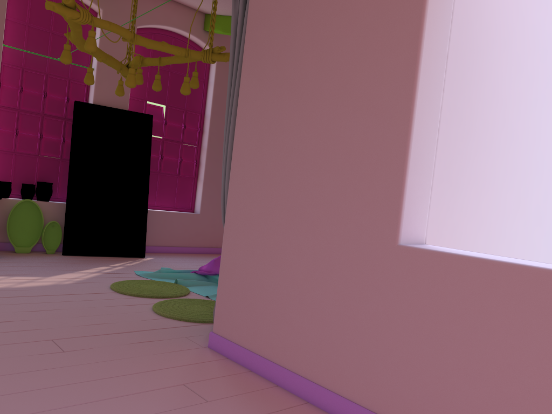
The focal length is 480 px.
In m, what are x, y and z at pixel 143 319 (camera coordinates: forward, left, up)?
(3.86, 1.07, -0.86)

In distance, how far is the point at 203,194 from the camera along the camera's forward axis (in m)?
8.47

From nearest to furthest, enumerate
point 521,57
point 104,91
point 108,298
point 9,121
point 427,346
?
point 427,346 → point 521,57 → point 108,298 → point 9,121 → point 104,91

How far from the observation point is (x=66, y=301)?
415cm

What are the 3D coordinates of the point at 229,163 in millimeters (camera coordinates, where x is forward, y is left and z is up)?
(3378, 326, 349)

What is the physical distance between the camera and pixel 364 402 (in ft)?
7.67

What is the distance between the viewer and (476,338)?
1950mm

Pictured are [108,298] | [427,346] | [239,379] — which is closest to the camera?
[427,346]

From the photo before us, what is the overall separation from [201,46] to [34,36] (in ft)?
8.85

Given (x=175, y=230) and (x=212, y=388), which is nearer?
(x=212, y=388)

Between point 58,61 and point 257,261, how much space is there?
18.1 ft

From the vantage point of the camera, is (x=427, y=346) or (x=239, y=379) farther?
(x=239, y=379)

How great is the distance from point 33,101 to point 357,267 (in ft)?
19.9

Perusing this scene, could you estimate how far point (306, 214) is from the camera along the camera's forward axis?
2726mm

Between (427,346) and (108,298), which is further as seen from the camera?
(108,298)

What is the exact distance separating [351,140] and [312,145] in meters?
0.28

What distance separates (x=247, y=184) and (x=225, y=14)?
5350 mm

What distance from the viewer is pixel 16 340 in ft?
9.96

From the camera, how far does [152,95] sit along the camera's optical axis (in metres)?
7.91

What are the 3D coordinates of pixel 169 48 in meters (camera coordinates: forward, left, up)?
(4.52, 1.01, 1.55)

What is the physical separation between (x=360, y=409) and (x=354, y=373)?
17 cm

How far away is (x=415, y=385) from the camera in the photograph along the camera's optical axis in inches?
84.2

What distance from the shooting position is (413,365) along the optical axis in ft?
7.06
